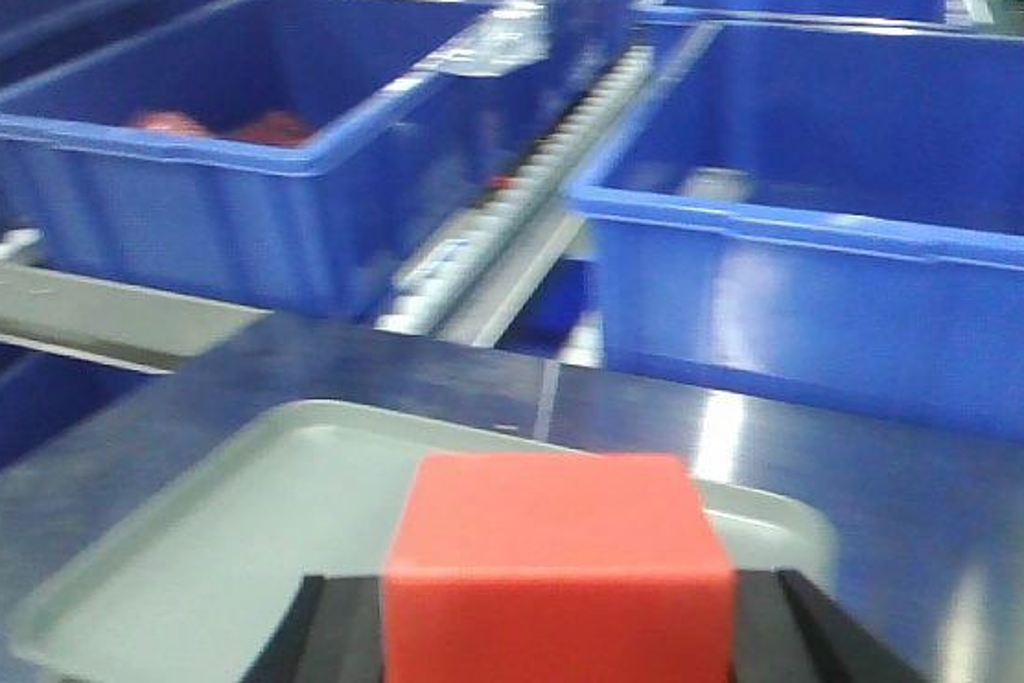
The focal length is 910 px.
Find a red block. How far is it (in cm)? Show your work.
Pixel: (558, 584)
Opposite edges: (385, 654), (727, 657)
Apparent size = sqrt((727 - 385)**2 + (657 - 654)**2) = 342 px
Real size ~ 3.4 cm
Distance from the camera = focal length * real size / apparent size = 910 * 3.4 / 342 = 9.0 cm
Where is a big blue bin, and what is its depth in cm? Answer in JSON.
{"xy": [914, 247], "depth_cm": 55.7}
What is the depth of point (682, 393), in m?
0.629
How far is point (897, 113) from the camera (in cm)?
91.3
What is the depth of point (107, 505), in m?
0.514
